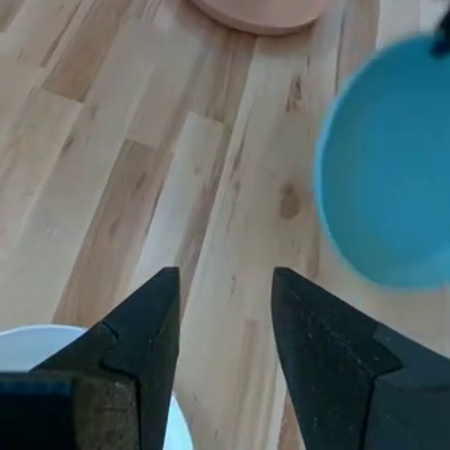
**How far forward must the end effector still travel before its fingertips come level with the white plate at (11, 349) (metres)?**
0.135 metres

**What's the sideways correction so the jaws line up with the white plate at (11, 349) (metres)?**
0.127 metres left

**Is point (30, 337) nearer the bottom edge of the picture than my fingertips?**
yes

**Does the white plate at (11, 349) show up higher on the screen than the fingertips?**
no

